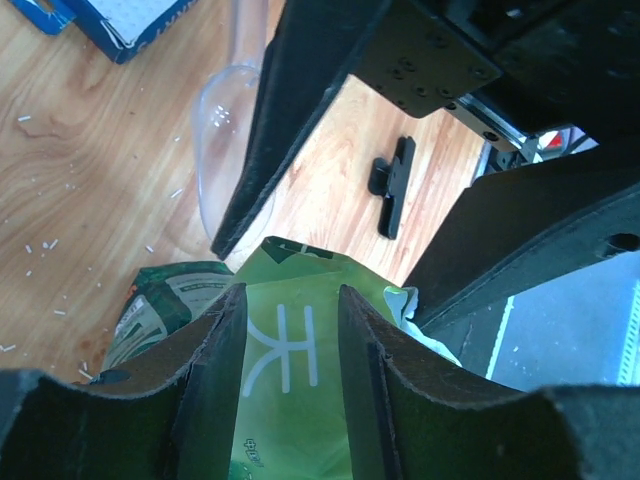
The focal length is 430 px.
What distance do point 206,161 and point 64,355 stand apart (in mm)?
156

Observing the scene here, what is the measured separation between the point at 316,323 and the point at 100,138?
0.657 feet

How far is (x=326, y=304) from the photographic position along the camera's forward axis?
0.154 m

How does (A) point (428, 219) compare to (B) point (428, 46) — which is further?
(A) point (428, 219)

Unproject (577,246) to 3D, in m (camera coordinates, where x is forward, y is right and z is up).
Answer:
(0.116, 0.067, -0.002)

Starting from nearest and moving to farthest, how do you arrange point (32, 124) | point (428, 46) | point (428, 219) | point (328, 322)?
point (428, 46) → point (328, 322) → point (32, 124) → point (428, 219)

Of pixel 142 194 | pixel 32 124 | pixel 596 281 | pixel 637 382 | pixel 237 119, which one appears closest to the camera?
pixel 32 124

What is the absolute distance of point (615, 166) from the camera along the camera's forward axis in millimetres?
109

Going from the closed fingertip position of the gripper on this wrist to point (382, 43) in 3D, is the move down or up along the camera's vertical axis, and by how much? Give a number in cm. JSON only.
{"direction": "up", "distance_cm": 7.8}

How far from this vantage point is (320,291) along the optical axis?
156 mm

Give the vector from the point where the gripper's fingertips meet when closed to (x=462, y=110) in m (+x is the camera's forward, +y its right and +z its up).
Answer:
(0.004, 0.059, 0.064)

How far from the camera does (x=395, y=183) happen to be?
1.341 feet

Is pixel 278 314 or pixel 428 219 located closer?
pixel 278 314

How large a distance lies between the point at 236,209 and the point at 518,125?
0.337 feet

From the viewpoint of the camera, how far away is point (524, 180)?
0.137 m

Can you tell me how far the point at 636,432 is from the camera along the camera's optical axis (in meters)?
0.033

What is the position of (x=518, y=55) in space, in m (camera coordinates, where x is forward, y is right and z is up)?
(0.108, 0.048, 0.045)

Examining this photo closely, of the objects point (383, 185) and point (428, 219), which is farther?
point (428, 219)

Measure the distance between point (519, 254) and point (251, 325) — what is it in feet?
0.299

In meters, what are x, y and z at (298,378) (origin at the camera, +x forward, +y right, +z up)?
(0.148, -0.008, -0.048)

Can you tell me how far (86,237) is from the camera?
10.19 inches

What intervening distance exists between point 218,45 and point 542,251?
280mm

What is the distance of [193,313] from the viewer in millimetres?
215

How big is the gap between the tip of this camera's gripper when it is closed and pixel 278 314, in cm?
1.2

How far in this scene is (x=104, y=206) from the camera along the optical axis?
265 mm

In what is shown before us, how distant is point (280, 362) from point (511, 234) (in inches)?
3.35

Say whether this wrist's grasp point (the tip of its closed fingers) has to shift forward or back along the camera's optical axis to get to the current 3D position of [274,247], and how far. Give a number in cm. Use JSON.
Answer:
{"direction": "forward", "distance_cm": 1.9}
